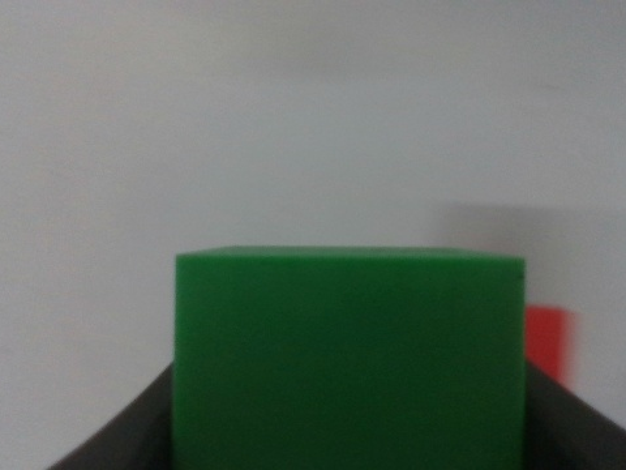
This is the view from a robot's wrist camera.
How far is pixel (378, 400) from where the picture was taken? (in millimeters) approximately 89 millimeters
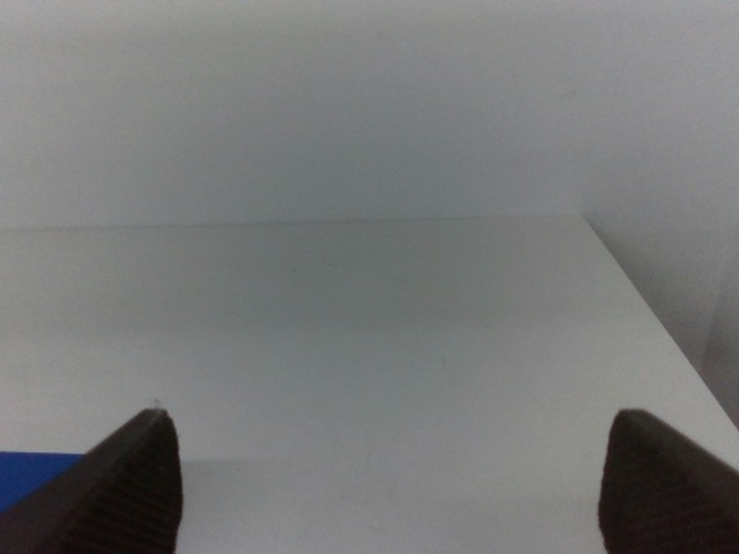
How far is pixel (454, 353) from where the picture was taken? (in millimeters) approximately 467 millimeters
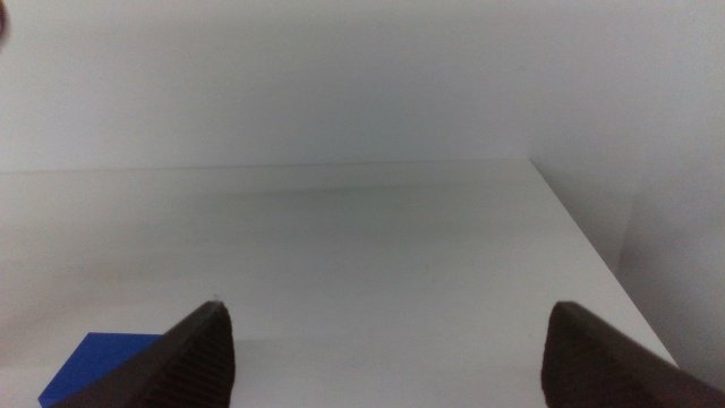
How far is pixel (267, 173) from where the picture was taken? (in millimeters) approximately 627 millimeters
